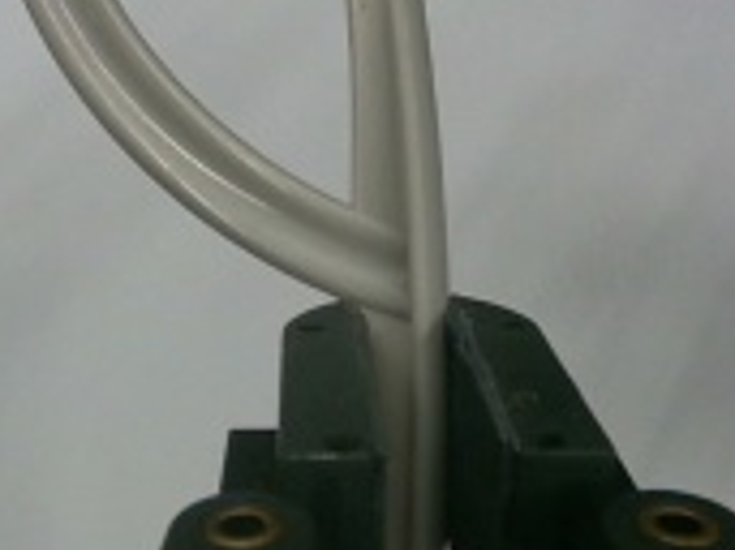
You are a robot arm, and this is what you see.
For this photo, is the spot at pixel <255, 58> or the spot at pixel <70, 384> closer to the camera?
That would be the spot at pixel <70, 384>.
Work out how far the spot at pixel <676, 324> is from the camera's viewpoint.
I'd say 372 millimeters.
If I'm looking through this camera, how far away is the spot at pixel <294, 10>?
Roughly 419 millimeters.
Which of the spot at pixel <148, 367> and the spot at pixel <298, 32> is at the greater distance from the camera?
Probably the spot at pixel <298, 32>.
Please report the distance between the lens and the spot at pixel <586, 277>.
The depth is 374 millimeters.
Measure the straight-line distance from the spot at pixel <255, 58> to the spot at pixel <298, 32>.
Looks like 26 millimeters.
